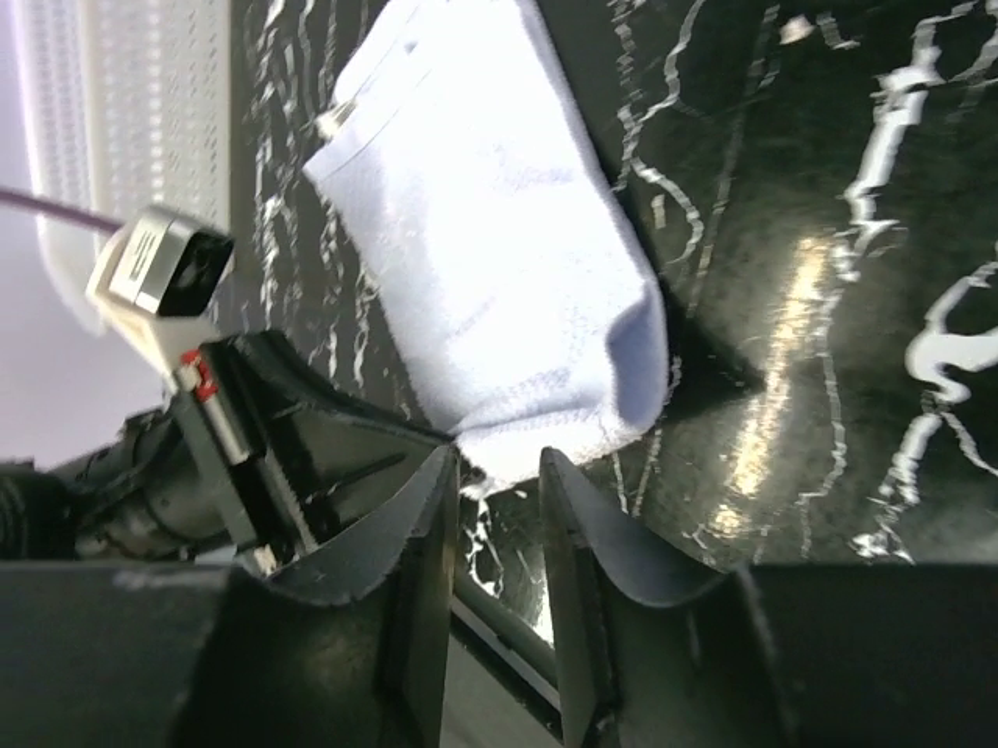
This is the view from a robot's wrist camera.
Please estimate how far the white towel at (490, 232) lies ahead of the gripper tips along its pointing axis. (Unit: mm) 134
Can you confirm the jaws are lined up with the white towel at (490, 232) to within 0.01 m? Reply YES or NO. NO
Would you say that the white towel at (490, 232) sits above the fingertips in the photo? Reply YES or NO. YES
